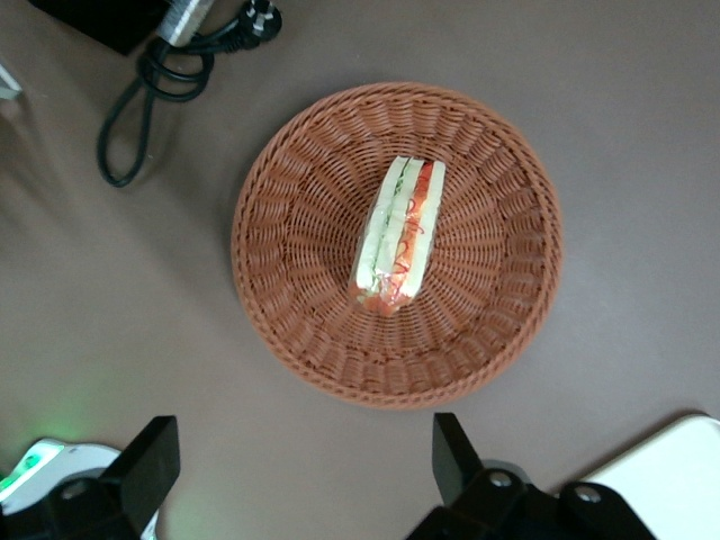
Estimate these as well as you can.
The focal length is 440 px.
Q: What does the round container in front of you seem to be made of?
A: Woven wicker or a similar material
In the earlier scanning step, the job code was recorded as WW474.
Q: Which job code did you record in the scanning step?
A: The job code I recorded was WW474.
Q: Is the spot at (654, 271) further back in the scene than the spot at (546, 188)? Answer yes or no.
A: Yes.
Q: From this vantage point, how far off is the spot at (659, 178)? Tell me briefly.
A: The spot at (659, 178) sits 41.9cm from the camera.
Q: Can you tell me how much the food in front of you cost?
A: I can't tell what it cost from this photo.
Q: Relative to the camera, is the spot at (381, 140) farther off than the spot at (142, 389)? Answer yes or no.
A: No.
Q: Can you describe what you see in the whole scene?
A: A round reddish-brown woven basket sits on a plain grey surface with a sandwich inside it. A coiled black cable with a plug lies at the upper left, and black gripper parts show along the bottom edge. There is also a green glow at the lower left and part of a white object at the lower right.
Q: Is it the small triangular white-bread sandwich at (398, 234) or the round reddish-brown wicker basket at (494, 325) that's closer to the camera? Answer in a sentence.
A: Between the small triangular white-bread sandwich at (398, 234) and the round reddish-brown wicker basket at (494, 325), the lens is nearest to the small triangular white-bread sandwich.
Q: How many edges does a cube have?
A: Twelve edges
